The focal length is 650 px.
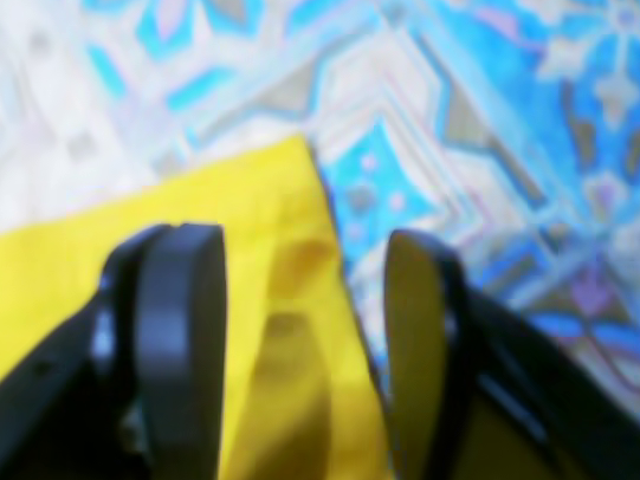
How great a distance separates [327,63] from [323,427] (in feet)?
0.317

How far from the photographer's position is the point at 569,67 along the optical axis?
18.2 cm

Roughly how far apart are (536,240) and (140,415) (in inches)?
4.60

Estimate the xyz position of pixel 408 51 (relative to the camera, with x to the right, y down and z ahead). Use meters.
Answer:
(0.024, -0.050, 0.182)

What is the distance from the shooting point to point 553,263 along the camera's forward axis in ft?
0.542

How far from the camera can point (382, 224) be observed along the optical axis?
16.8 centimetres

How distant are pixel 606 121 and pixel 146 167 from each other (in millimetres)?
121

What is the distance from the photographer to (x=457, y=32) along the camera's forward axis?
7.26 inches

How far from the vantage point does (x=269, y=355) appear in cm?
15.6

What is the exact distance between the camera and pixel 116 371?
3.19 inches

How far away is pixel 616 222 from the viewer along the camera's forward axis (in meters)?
0.169

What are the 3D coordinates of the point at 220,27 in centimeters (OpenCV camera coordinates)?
(-2.7, -5.7, 18.4)

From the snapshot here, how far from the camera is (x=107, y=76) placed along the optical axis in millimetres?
179

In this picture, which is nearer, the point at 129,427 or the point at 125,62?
the point at 129,427

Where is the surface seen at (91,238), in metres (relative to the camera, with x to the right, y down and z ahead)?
(-0.058, 0.000, 0.164)

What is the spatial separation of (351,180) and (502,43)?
0.057m

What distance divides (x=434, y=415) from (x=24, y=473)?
0.172 feet

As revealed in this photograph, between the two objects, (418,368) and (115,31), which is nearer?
(418,368)

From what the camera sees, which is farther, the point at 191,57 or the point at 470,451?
the point at 191,57

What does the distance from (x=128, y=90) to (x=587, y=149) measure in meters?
0.122

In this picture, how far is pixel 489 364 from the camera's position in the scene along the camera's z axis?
8.3 centimetres
